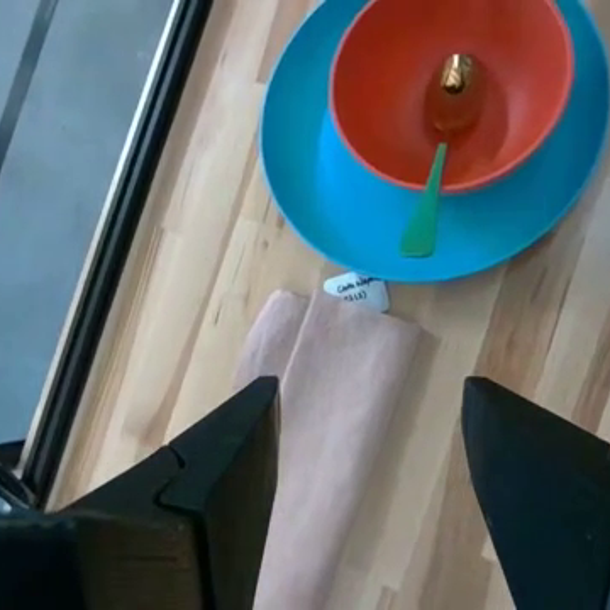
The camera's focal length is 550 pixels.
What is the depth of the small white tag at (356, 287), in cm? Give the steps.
True size ≈ 4.7 cm
Edge pixels: (331, 279), (389, 299)
Size in pixels = sqrt((389 - 331)^2 + (299 - 279)^2) = 61 px
Depth = focal length * true size / size in pixels = 550 * 4.7 / 61 = 42.4 cm
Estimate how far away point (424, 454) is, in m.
0.400
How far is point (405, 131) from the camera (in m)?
0.408
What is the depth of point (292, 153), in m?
0.440
